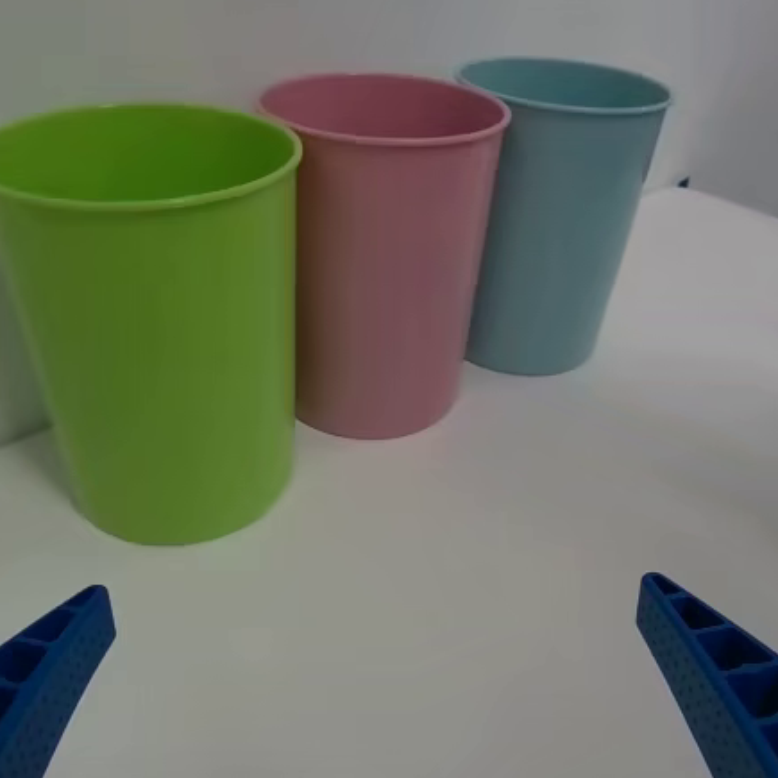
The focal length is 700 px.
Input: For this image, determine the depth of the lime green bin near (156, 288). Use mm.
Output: 327 millimetres
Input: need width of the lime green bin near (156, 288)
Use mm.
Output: 140 millimetres
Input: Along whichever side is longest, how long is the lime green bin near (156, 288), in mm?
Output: 264 millimetres
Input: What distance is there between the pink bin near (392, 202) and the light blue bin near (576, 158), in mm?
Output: 160 millimetres
